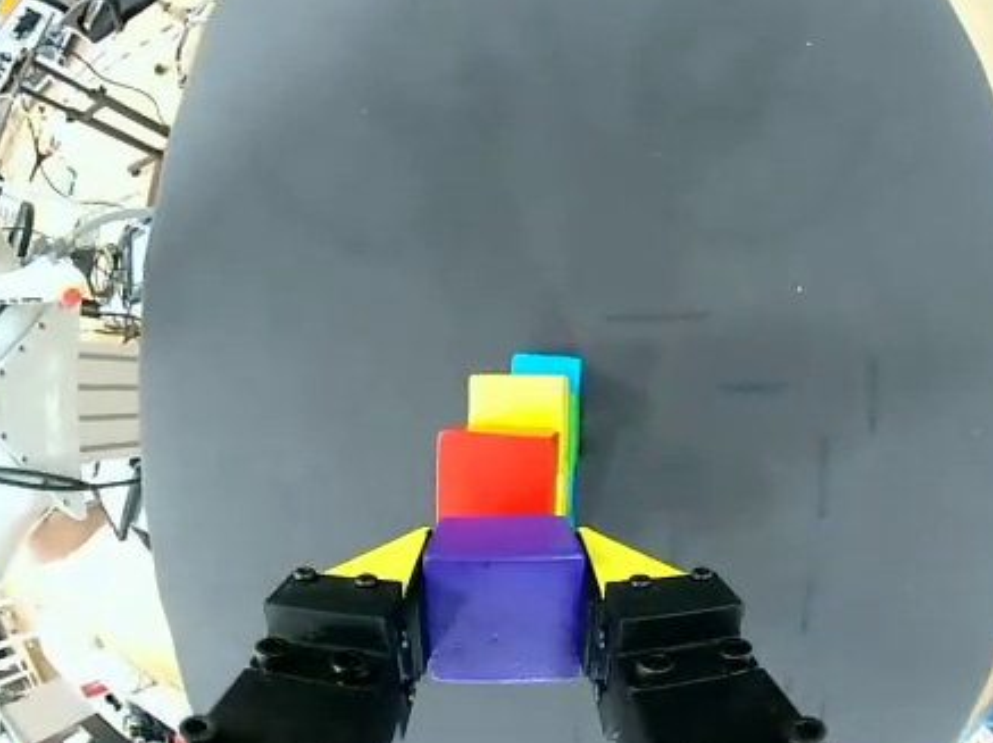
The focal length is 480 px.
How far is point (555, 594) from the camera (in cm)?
8.3
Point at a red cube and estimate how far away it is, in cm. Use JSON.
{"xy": [489, 473], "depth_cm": 12.1}
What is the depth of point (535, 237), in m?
0.24
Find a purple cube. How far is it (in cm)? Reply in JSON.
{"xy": [503, 575], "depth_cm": 8.2}
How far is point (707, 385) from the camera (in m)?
0.22
